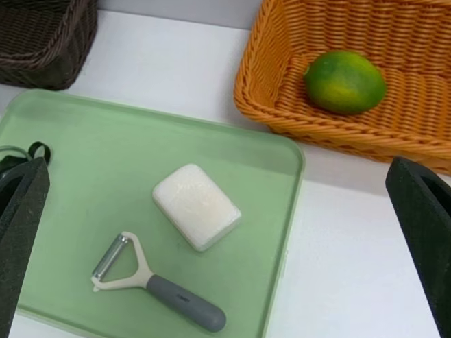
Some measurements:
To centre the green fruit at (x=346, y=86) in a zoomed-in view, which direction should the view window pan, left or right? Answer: right
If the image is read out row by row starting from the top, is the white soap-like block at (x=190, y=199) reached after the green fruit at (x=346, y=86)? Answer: yes
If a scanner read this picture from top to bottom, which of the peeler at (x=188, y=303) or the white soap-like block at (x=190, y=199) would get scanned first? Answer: the white soap-like block
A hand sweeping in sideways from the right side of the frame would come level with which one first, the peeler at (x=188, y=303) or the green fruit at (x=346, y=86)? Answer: the green fruit
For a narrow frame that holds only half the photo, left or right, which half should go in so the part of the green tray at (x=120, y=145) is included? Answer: left
